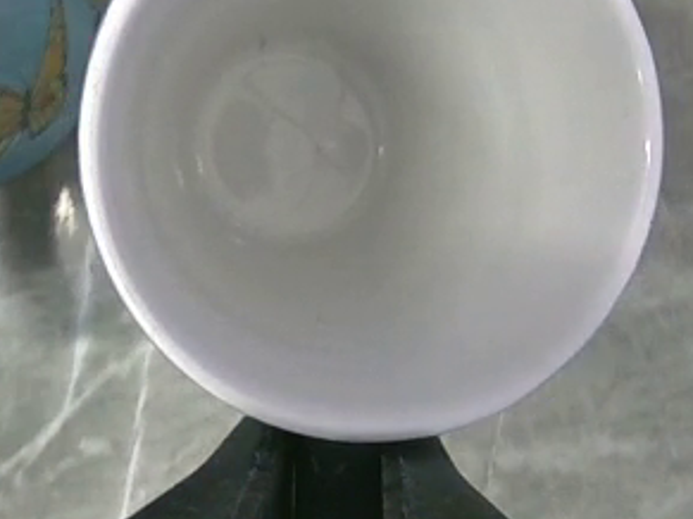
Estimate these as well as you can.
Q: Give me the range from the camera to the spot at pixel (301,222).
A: around 0.171 metres
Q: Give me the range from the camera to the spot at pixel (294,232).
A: around 0.170 metres
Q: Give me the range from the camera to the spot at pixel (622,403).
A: around 0.251 metres
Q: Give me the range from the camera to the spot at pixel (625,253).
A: around 0.109 metres
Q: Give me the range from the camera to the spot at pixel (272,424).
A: around 0.111 metres
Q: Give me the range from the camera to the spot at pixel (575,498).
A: around 0.255 metres
